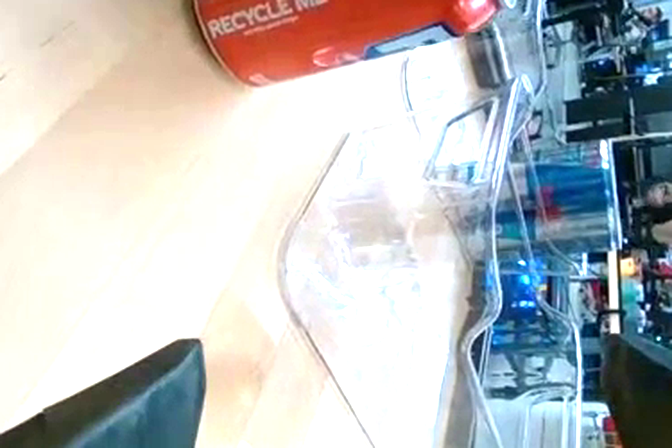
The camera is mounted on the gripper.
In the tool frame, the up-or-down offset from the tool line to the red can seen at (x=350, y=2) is 2.9 inches up.
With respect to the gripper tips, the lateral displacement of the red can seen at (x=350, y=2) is 0.3 inches left.
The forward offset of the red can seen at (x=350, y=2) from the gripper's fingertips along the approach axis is 6.0 inches.
